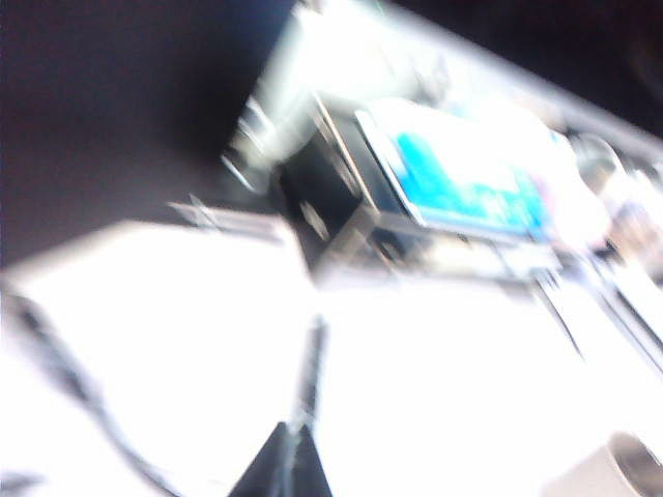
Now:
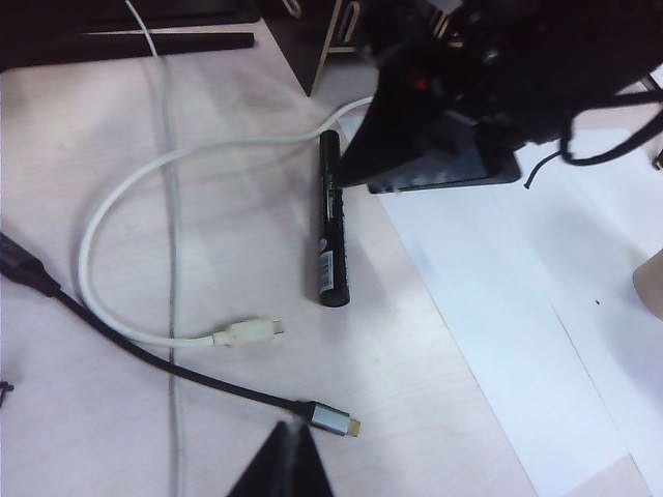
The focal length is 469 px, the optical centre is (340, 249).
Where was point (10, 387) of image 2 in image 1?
[43, 482]
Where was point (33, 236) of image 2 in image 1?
[83, 357]
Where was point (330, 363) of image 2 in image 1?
out of view
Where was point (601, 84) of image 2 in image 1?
moved
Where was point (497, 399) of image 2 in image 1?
out of view
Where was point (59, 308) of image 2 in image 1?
[91, 421]
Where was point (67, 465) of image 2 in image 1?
out of view
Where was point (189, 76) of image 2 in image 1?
[222, 250]
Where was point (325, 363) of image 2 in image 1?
out of view
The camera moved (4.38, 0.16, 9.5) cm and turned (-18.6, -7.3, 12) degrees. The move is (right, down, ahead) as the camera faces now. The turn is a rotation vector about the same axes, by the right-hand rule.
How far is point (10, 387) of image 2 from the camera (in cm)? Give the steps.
Match in image 1: (43, 482)
Lens distortion: small
Without the rotation = (43, 482) rotated by (18.6, 7.3, -12) degrees = (177, 347)
Shift in x = 177 - 10 = 167 px
Pixels from centre = 177 - 340 = -163 px
Depth = (focal length * move right - pixels from centre * move ahead) / shift = (469 * 4.38 - (-163) * 9.5) / 167 = (2054.22 - (-1548.5)) / 167 = 3602.72 / 167 = 21.6 cm
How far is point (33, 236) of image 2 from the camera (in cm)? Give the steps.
Match in image 1: (83, 357)
Lens distortion: small
Without the rotation = (83, 357) rotated by (18.6, 7.3, -12) degrees = (173, 243)
Shift in x = 173 - 33 = 140 px
Pixels from centre = 173 - 340 = -167 px
Depth = (focal length * move right - pixels from centre * move ahead) / shift = (469 * 4.38 - (-167) * 9.5) / 140 = (2054.22 - (-1586.5)) / 140 = 3640.72 / 140 = 26.0 cm
